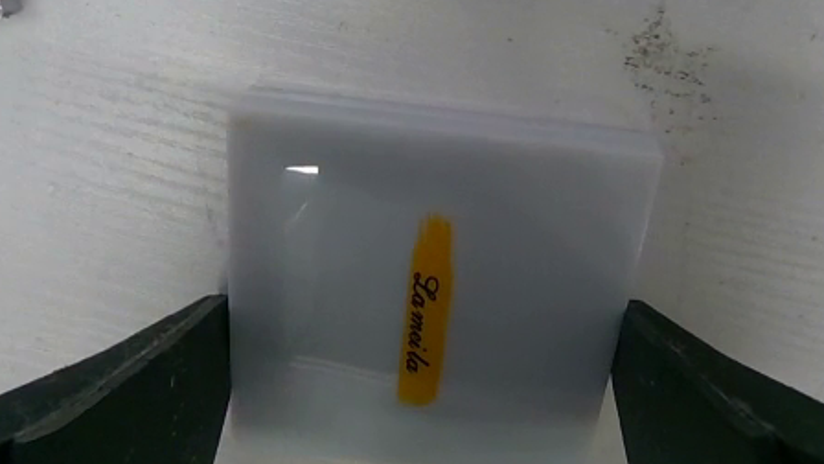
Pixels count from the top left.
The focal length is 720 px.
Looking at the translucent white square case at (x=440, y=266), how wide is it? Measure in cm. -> 7.5
